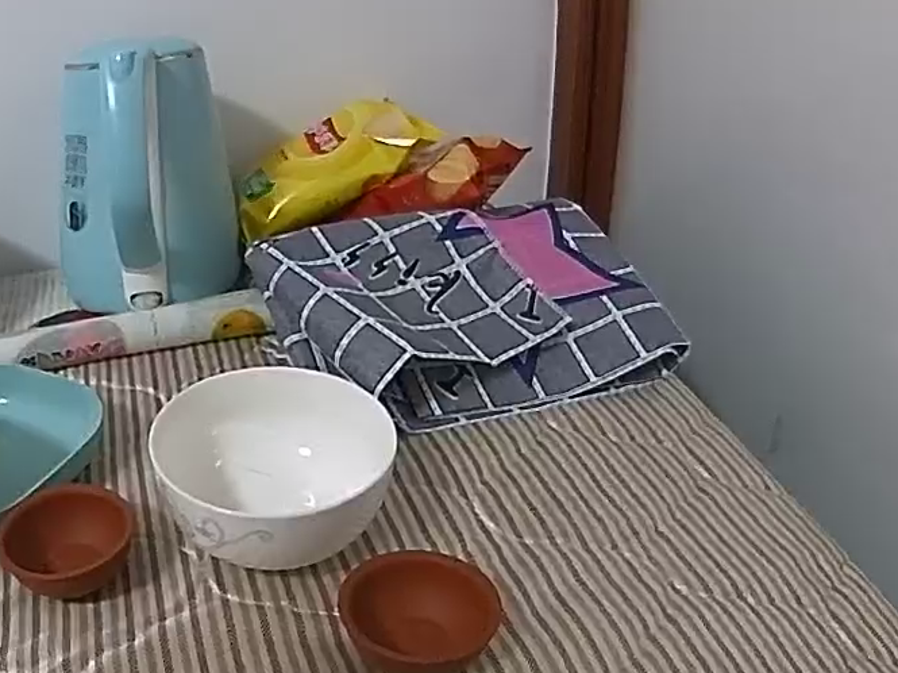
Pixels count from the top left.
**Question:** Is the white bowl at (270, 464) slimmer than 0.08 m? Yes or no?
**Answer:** no

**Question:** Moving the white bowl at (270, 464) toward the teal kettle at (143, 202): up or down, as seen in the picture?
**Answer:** up

